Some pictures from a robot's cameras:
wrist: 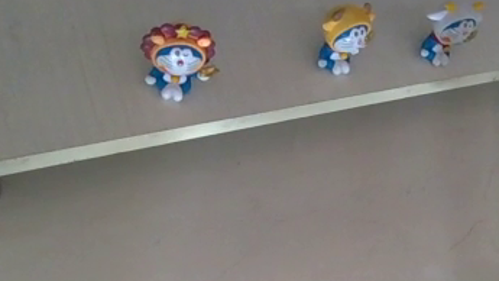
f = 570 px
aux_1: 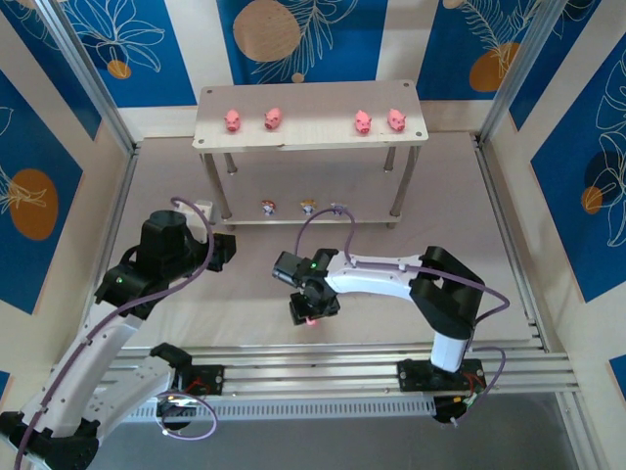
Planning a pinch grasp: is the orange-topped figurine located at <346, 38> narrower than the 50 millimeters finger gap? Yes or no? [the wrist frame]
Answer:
Yes.
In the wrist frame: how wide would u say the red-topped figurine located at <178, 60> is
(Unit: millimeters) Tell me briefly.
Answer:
About 32 millimeters, judging by the image.
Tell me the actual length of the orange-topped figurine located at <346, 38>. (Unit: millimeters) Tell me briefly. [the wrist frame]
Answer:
44 millimeters end to end.
